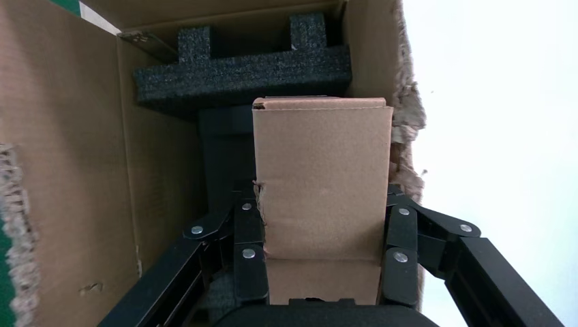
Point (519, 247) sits 41.8 cm from the camera.
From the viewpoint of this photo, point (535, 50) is 38.9 cm away.
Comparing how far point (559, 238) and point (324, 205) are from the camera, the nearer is point (324, 205).
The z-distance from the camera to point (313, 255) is 12.9 cm.
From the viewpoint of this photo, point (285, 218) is 12.5 cm away.
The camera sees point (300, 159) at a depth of 11.9 cm.
